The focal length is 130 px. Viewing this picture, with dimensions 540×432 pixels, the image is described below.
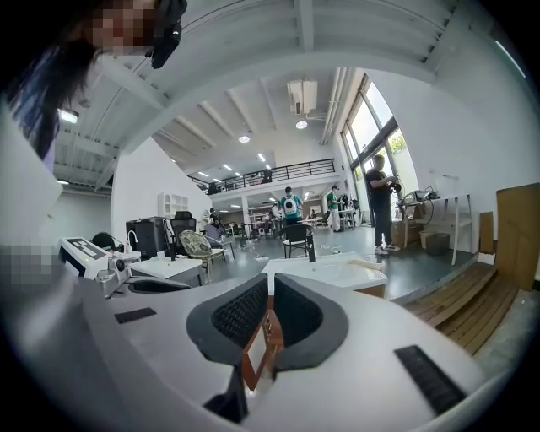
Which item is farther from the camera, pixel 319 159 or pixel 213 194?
pixel 213 194

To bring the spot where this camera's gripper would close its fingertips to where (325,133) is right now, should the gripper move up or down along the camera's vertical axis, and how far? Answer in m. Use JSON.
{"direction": "up", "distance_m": 3.689}

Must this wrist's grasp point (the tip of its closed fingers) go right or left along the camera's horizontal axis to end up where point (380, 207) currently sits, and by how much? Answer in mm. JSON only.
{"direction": "right", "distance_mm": 1762}

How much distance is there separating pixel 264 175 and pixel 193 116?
15.497 ft

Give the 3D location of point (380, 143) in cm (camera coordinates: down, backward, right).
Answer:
(-185.3, -264.1, 297.5)

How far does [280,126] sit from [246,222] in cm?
539.8

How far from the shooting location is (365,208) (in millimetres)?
4151

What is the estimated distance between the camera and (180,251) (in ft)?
6.111

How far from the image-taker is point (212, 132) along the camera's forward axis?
597.7 cm

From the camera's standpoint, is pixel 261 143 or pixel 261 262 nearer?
pixel 261 262

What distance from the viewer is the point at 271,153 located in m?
6.995

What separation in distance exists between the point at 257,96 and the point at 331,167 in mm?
4738

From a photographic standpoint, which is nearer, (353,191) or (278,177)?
(353,191)

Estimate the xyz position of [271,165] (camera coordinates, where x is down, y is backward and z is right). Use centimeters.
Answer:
(-262.0, -713.1, -4.5)

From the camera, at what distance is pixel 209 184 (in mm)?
7347

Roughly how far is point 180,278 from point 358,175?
572.7cm

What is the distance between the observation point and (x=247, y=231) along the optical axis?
629.1cm

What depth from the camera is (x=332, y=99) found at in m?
3.349

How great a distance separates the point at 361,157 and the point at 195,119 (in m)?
7.400

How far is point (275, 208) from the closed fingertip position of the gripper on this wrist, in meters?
4.614

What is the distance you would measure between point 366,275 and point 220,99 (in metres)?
6.818

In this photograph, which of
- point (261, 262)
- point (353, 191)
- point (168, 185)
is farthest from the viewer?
point (353, 191)

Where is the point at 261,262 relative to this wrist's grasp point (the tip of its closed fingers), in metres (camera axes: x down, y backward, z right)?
(0.905, -2.145, -0.194)

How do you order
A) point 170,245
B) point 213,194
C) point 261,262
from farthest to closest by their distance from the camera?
point 213,194, point 261,262, point 170,245

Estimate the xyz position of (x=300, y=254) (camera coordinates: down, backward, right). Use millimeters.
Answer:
(879, -2472, 582)

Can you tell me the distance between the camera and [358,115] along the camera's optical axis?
3267 millimetres

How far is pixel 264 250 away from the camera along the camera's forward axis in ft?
10.425
